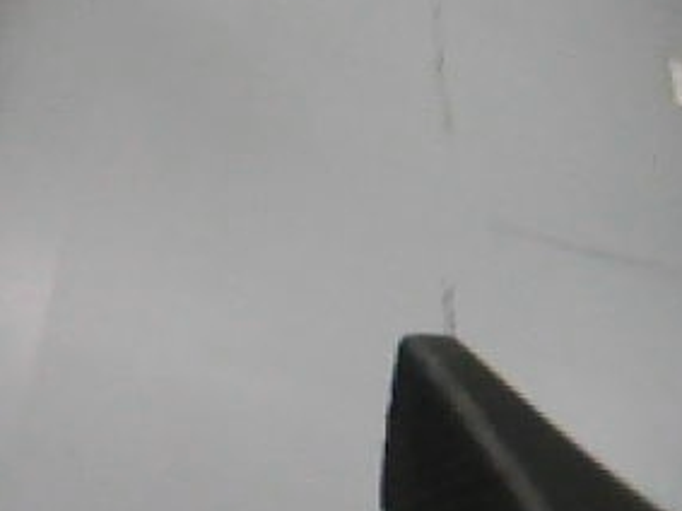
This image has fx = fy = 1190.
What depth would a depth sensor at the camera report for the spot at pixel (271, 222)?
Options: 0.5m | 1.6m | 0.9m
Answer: 1.6m
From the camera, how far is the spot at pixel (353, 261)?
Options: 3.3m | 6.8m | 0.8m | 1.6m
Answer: 1.6m
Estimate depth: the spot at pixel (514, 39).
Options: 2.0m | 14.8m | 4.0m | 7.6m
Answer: 2.0m
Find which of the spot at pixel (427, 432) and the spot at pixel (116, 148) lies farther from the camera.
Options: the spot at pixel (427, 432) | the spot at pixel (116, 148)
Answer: the spot at pixel (116, 148)
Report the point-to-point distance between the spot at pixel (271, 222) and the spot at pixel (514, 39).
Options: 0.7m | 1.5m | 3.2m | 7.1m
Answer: 0.7m
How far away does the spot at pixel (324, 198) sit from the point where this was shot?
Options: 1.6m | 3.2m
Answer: 1.6m
